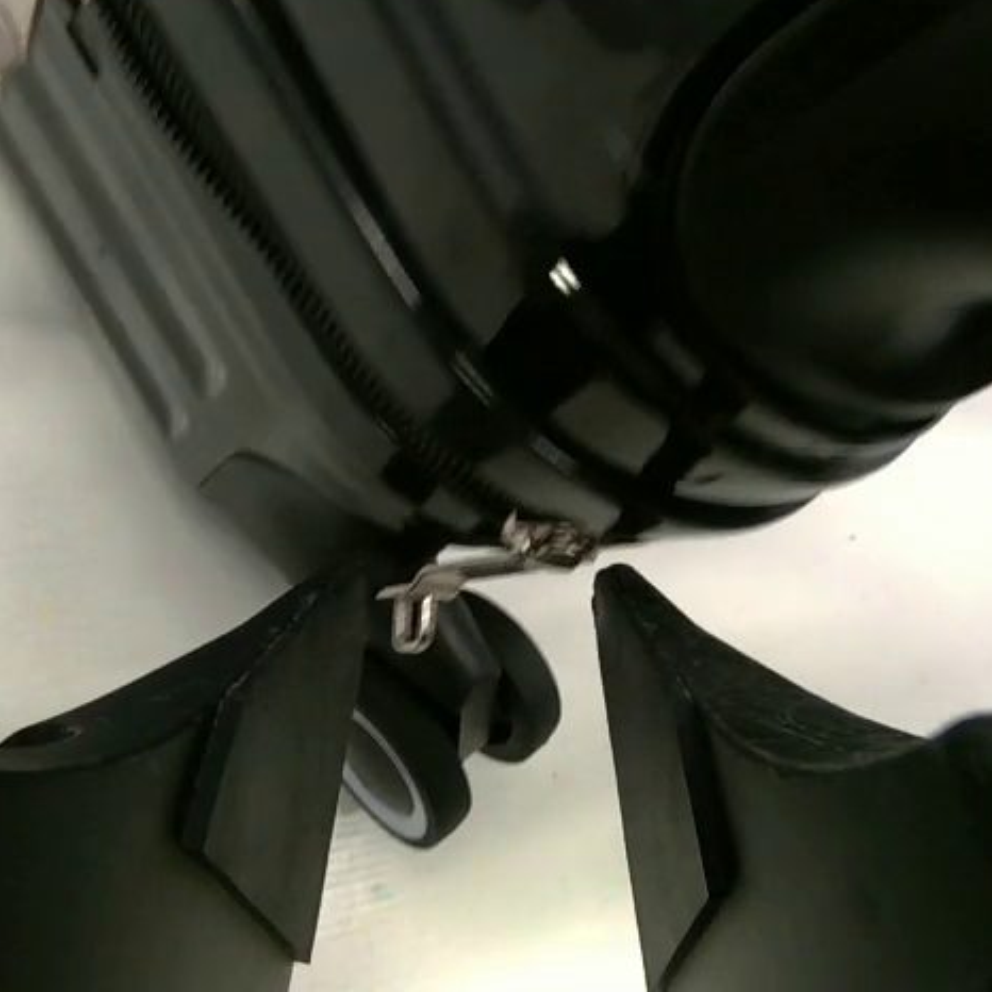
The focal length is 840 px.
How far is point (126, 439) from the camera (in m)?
0.220
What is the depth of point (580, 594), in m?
0.304
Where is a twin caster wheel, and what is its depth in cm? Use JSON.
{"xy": [480, 695], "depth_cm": 20.6}
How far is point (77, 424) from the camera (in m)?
0.214
